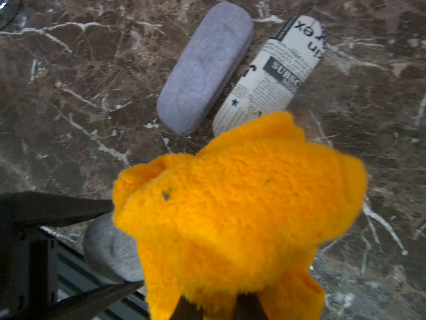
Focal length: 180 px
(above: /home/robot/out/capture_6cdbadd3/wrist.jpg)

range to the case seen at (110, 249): 152 mm
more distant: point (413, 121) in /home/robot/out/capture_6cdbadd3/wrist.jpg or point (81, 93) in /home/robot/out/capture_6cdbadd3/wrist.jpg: point (81, 93) in /home/robot/out/capture_6cdbadd3/wrist.jpg
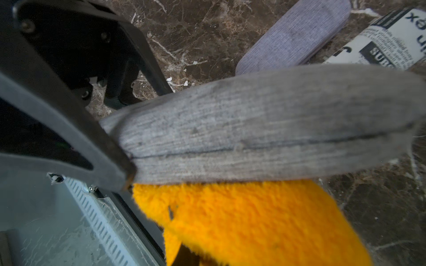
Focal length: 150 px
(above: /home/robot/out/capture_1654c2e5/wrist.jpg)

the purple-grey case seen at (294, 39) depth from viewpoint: 189 mm
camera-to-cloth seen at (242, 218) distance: 52 mm
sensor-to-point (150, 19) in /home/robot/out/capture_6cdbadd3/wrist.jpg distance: 280 mm
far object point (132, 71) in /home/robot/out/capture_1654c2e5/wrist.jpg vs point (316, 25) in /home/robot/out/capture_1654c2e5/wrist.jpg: point (316, 25) in /home/robot/out/capture_1654c2e5/wrist.jpg
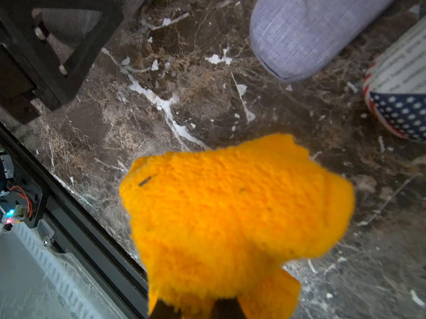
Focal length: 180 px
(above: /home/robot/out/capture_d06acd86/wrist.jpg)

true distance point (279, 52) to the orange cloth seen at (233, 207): 104 mm
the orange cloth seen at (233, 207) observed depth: 62 mm
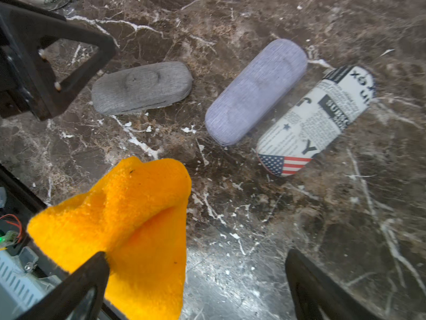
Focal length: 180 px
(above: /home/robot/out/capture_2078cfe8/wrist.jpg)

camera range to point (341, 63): 273 mm
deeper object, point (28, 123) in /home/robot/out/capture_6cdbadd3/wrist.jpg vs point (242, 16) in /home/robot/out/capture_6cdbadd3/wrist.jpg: point (28, 123) in /home/robot/out/capture_6cdbadd3/wrist.jpg
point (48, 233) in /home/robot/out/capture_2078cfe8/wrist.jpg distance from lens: 87 mm
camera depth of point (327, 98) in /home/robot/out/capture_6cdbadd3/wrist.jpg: 208 mm
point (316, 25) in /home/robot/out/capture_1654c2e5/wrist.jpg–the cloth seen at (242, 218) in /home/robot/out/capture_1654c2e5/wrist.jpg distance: 236 mm
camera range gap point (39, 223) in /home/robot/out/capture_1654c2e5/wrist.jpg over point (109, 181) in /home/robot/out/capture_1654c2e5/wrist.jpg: 286 mm
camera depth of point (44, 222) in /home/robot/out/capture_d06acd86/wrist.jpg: 248 mm
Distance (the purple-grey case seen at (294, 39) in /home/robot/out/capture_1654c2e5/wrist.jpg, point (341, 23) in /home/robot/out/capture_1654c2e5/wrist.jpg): 55 mm
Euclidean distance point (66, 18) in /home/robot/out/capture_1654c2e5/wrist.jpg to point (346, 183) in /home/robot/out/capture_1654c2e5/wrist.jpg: 285 mm
